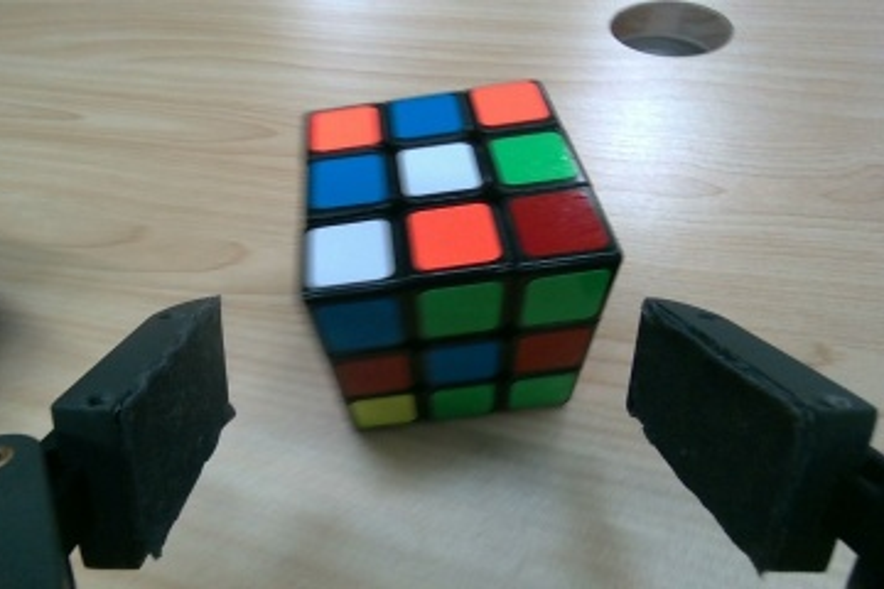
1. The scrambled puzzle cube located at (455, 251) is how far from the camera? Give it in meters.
Around 0.093m.
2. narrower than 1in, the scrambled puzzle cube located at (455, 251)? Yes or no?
No.
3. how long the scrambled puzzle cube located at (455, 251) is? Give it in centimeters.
Around 7.5cm.
